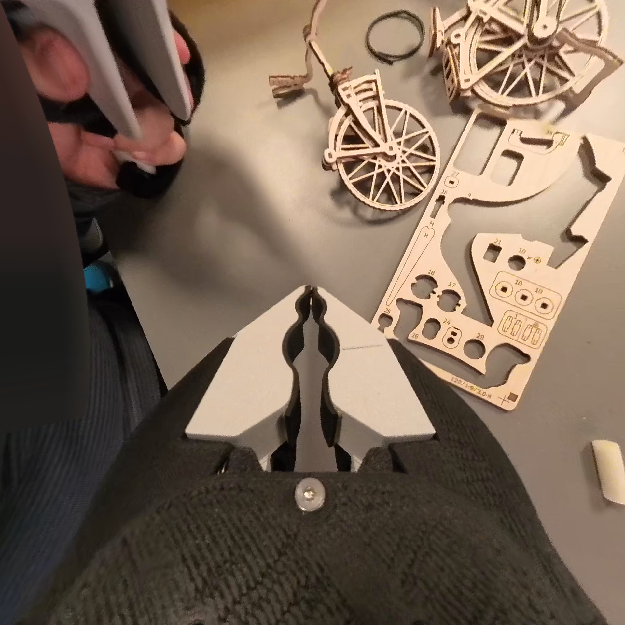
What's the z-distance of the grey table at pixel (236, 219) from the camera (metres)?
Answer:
0.182 metres
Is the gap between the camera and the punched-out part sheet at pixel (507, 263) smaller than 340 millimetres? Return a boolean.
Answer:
True
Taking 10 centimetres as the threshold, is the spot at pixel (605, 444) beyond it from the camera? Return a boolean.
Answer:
True
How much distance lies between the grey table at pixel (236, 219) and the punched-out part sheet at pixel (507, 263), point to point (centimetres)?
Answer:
17.2 centimetres
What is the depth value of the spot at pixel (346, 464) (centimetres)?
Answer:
15.7 centimetres
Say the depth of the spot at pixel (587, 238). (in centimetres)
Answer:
14.7 centimetres
